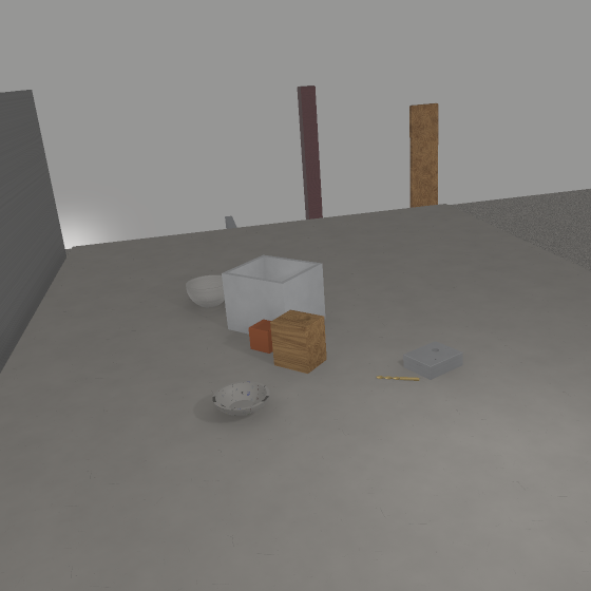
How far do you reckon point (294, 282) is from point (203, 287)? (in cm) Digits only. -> 31.8
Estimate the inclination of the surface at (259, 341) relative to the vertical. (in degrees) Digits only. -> 0
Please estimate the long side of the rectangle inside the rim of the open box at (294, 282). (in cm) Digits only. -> 12.2
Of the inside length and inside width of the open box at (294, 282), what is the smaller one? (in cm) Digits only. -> 10.6
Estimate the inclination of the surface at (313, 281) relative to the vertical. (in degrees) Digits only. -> 0
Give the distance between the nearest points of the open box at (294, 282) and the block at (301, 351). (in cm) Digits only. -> 3.7
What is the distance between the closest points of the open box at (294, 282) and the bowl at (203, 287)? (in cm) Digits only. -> 8.0
